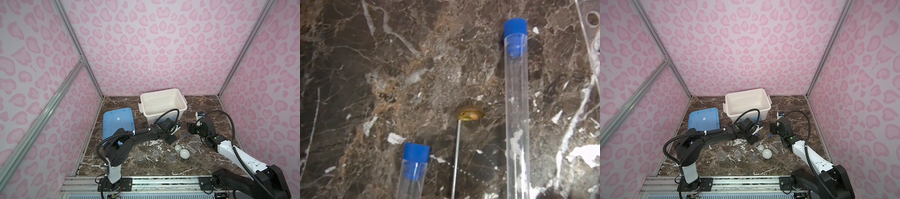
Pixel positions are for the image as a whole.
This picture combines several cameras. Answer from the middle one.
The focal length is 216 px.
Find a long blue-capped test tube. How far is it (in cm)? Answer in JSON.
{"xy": [516, 150], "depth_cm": 14.6}
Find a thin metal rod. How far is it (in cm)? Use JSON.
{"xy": [453, 187], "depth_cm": 14.1}
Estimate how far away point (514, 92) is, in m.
0.15
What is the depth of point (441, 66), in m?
0.15
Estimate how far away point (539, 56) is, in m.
0.15
